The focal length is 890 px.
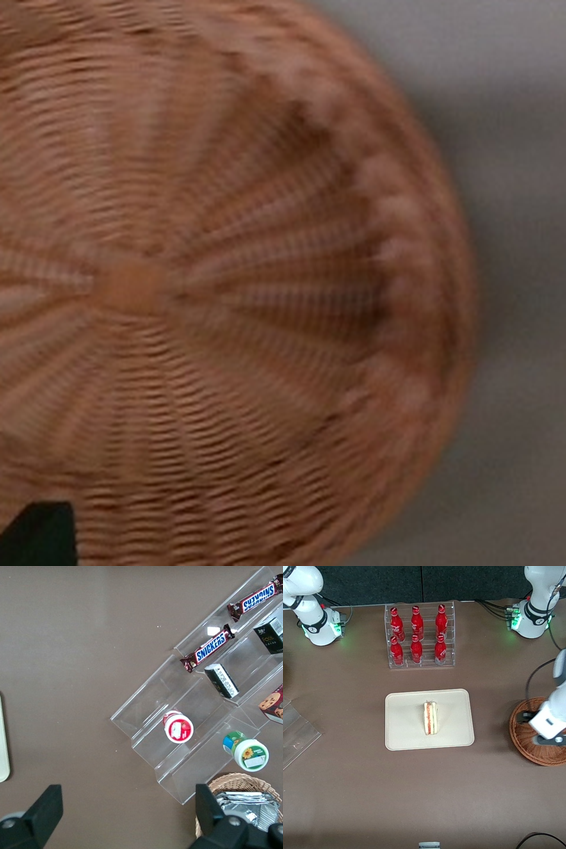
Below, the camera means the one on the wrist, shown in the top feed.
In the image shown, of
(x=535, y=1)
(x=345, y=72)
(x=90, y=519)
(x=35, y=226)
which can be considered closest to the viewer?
(x=345, y=72)

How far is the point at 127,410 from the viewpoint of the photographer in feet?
1.442

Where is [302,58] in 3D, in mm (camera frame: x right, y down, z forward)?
(8, -87, 340)

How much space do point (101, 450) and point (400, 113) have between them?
0.750ft

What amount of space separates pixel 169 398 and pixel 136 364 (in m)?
0.023

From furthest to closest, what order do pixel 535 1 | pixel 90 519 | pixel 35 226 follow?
pixel 90 519 > pixel 35 226 > pixel 535 1

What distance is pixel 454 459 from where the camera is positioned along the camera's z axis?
0.436 metres

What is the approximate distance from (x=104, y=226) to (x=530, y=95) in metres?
0.198

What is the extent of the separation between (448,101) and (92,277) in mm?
179

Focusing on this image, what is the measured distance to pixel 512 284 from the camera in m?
0.401

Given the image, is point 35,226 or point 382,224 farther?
point 35,226

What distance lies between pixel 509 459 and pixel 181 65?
243mm

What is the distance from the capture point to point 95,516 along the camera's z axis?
0.446 metres

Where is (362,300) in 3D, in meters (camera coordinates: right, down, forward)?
(0.036, 0.008, 0.401)

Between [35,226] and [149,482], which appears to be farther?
[149,482]

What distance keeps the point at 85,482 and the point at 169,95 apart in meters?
0.195

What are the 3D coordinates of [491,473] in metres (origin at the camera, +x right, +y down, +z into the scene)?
(0.104, 0.095, 0.436)

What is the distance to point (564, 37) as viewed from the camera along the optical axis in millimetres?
361

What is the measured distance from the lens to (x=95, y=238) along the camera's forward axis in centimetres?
41.1

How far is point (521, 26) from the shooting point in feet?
1.190

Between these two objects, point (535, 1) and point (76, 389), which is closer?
point (535, 1)

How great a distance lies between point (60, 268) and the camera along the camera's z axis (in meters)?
0.420

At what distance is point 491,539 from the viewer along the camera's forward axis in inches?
17.67
